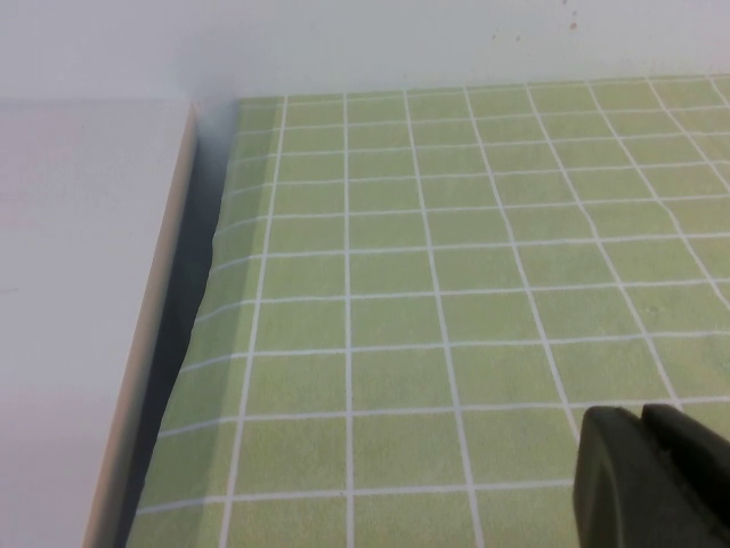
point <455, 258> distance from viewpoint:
0.401 meters
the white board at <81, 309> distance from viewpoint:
0.382 meters
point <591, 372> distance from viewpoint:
0.329 meters
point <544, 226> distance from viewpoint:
0.423 meters
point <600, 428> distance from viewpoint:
0.102 meters
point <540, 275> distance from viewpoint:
0.386 meters
